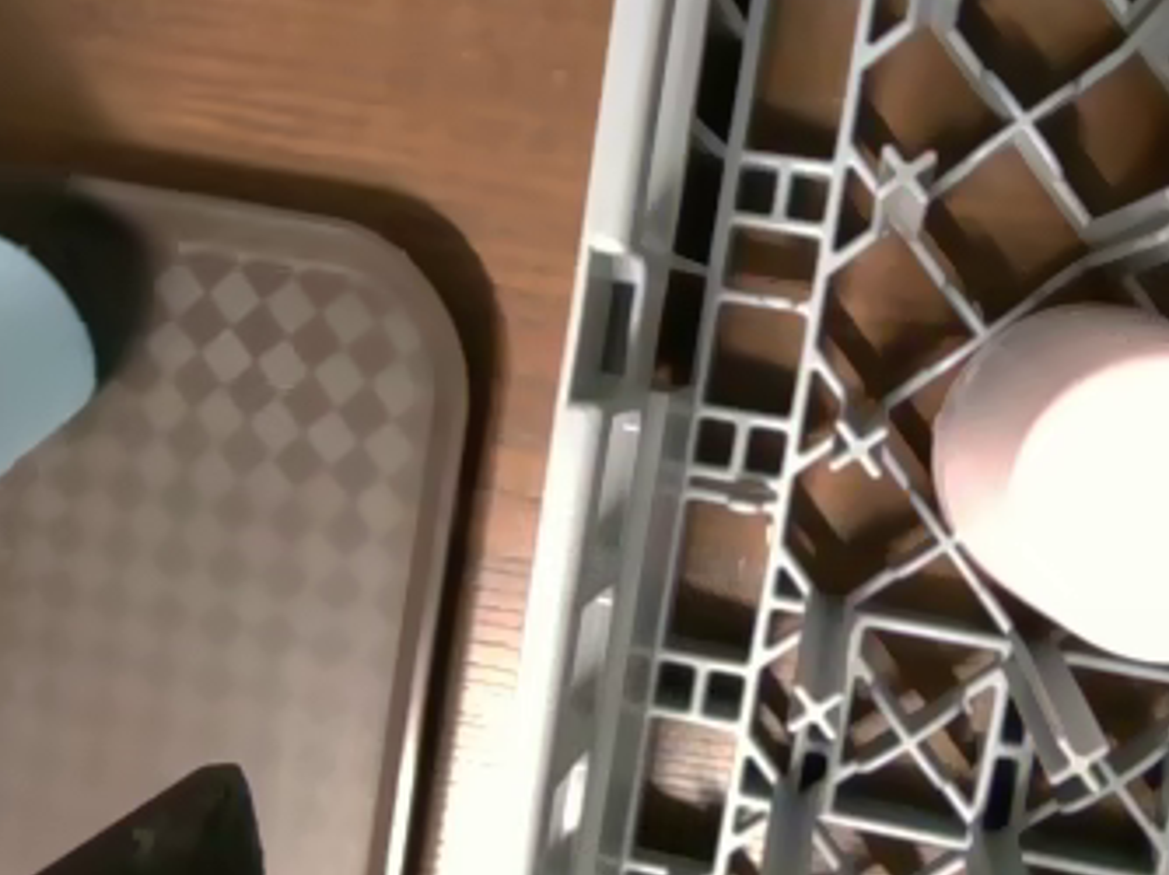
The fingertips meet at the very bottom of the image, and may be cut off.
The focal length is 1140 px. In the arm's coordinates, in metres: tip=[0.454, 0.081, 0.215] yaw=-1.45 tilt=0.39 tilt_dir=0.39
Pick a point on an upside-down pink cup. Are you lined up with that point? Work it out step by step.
Upside-down pink cup: pixel (1135, 484)
Spot straight below the gripper: (825, 531)
Error right in the picture ≈ 0.058 m
Error up in the picture ≈ 0.022 m
Picture right, in the arm's axes = (cos(yaw), sin(yaw)) = (cos(-1.45), sin(-1.45)) = (0.121, -0.993)
Picture up, in the arm's axes = (-sin(yaw), cos(yaw)) = (0.993, 0.121)
Move = error right × picture right + error up × picture up = 0.058 × (0.121, -0.993) + 0.022 × (0.993, 0.121) = (0.029, -0.055) m
Target = tip + move = (0.454, 0.081) + (0.029, -0.055) = (0.483, 0.026) m
Length of the move = √(0.029² + (-0.055)²) = 0.062 m
Lined up (within 0.02 m)? 0.062 ≥ 0.02, so no
